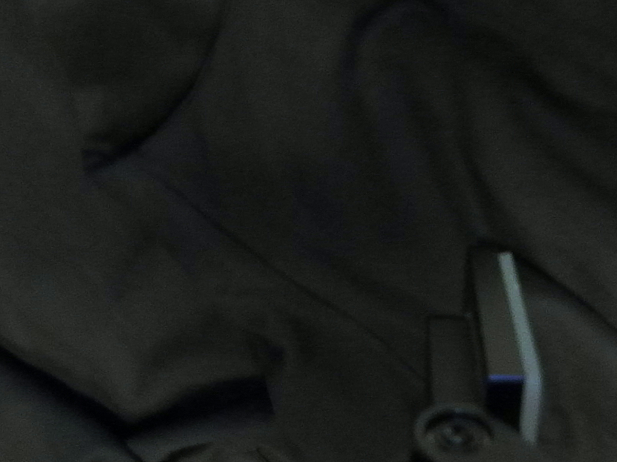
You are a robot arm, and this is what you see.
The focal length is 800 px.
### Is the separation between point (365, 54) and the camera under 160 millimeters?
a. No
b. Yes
a

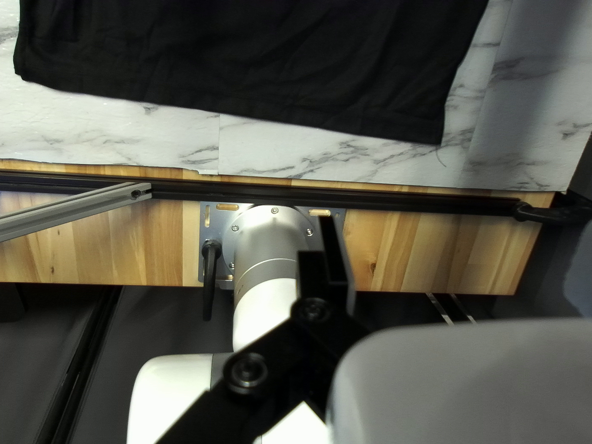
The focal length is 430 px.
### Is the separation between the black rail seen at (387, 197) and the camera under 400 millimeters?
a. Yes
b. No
b

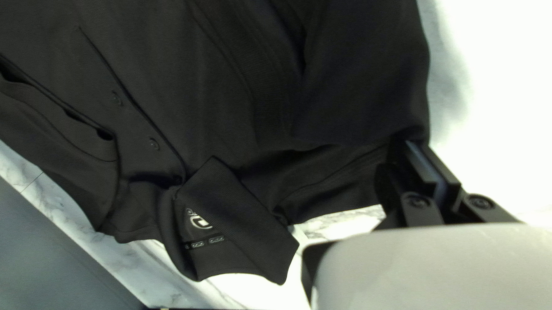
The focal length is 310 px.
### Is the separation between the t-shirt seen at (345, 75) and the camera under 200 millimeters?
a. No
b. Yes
b

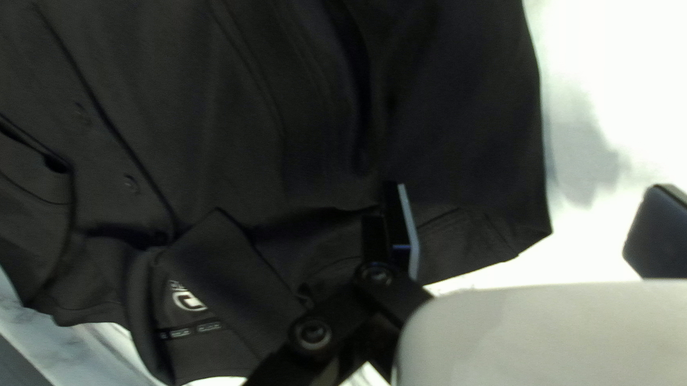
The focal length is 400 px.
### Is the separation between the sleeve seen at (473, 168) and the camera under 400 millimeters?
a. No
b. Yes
b

